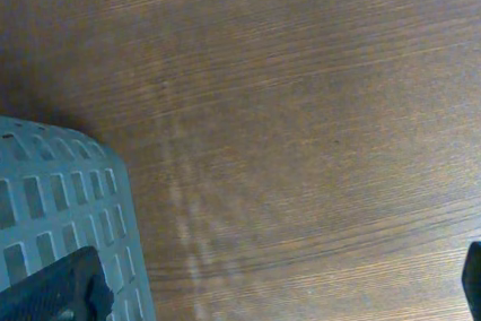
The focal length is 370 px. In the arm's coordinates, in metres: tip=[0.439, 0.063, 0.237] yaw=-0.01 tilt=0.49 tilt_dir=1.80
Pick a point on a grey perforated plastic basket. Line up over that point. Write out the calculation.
Grey perforated plastic basket: pixel (27, 194)
Where the gripper would land: (318, 178)
Error right in the picture ~ -0.165 m
Error up in the picture ~ 0.000 m
Picture right, in the arm's axes = (cos(yaw), sin(yaw)) = (cos(-0.01), sin(-0.01)) = (1.000, -0.010)
Picture up, in the arm's axes = (-sin(yaw), cos(yaw)) = (0.010, 1.000)
Move = error right * picture right + error up * picture up = -0.165 * (1.000, -0.010) + 0.000 * (0.010, 1.000) = (-0.165, 0.002) m
Target = tip + move = (0.439, 0.063) + (-0.165, 0.002) = (0.274, 0.065) m
Distance to move = sqrt((-0.165)**2 + 0.002**2) = 0.165 m
Lined up to begin with (within 0.02 m)? 0.165 >= 0.02, so no
